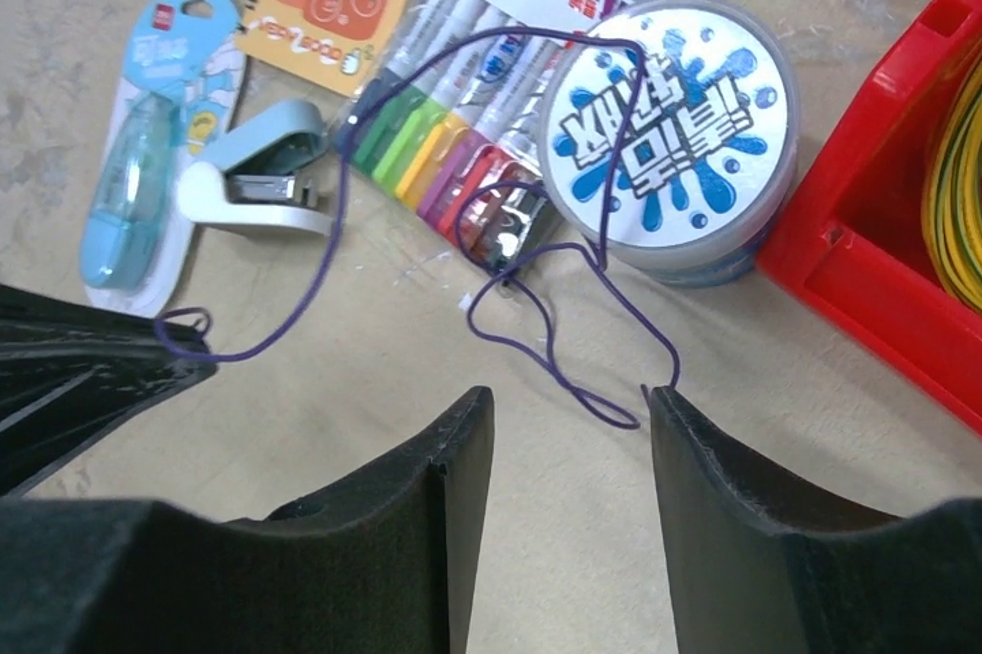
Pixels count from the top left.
Query: If this photo were printed on thin paper and viewed from the printed side, on which side would the stapler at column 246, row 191 be: left or right?
Result: left
Query: Suppose you trimmed away the right half of the picture. Would most of the stapler remain?
Result: yes
